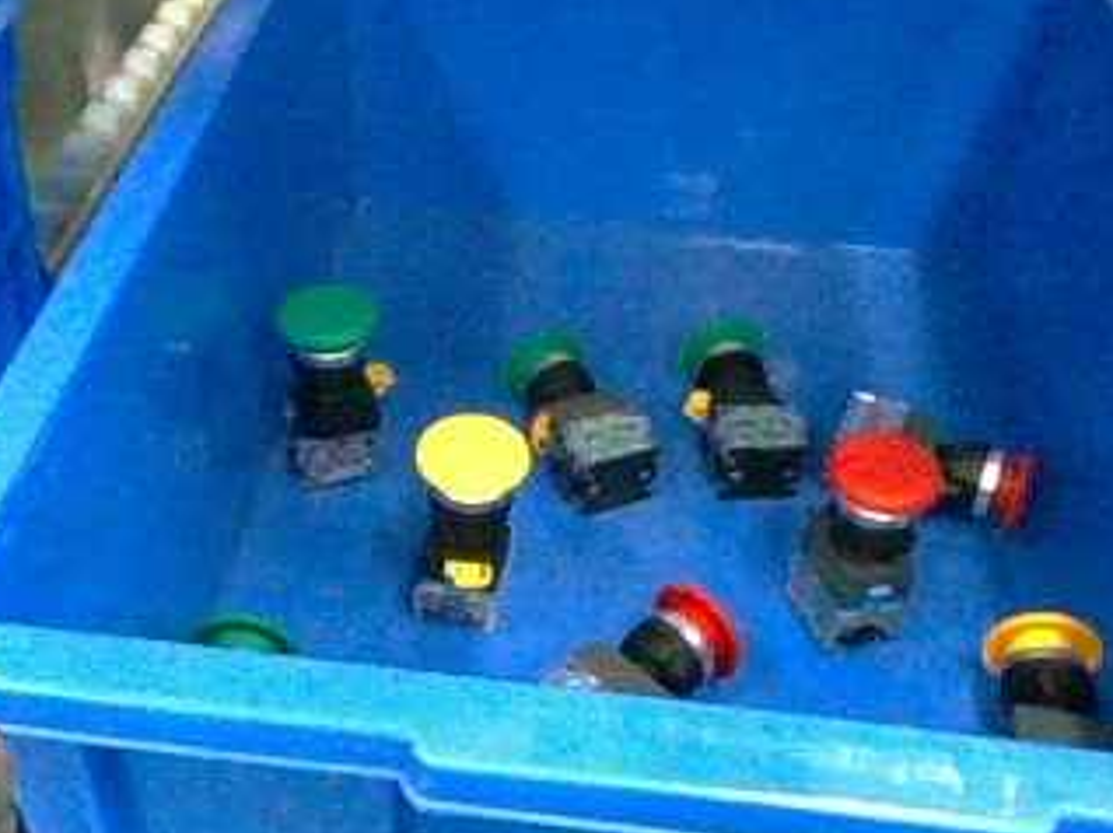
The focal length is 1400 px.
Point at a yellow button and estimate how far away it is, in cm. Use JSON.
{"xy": [474, 456], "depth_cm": 49.7}
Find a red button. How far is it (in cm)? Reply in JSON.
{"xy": [887, 474], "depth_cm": 49.2}
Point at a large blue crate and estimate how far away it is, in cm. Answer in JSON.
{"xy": [918, 141], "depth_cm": 66.4}
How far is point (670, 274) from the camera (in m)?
0.69
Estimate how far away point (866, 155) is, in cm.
67.2
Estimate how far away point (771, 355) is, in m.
0.64
